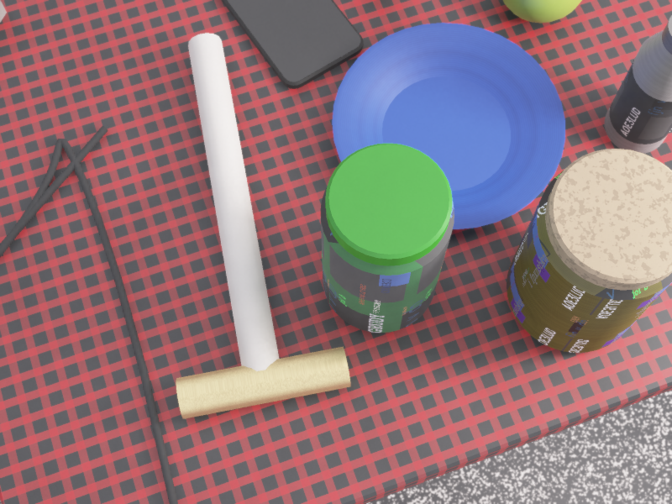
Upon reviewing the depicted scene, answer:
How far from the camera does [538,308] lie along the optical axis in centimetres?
62.9

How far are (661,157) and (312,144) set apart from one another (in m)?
0.254

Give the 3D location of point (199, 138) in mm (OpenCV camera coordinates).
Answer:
(-100, -83, 732)

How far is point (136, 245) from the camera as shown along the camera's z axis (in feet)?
2.301

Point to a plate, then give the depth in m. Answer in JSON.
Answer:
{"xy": [458, 114], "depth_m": 0.735}

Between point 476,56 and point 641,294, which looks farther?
point 476,56

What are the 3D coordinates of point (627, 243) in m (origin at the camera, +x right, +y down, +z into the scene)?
(0.162, -0.005, 0.555)

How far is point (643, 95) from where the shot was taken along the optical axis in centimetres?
66.3

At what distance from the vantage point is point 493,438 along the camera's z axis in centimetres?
65.3

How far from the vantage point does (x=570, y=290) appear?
1.887ft

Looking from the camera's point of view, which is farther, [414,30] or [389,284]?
[414,30]

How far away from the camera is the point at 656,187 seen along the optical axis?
1.862 feet

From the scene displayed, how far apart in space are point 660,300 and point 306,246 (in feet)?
0.809

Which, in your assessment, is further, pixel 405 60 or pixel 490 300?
pixel 405 60

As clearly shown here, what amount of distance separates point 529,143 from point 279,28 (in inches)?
8.14

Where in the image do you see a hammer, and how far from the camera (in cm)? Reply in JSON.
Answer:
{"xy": [244, 270], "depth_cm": 66.8}

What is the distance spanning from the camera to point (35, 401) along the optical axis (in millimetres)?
661

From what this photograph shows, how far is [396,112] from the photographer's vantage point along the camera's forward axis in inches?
28.94

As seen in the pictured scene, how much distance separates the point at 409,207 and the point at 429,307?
0.142 m
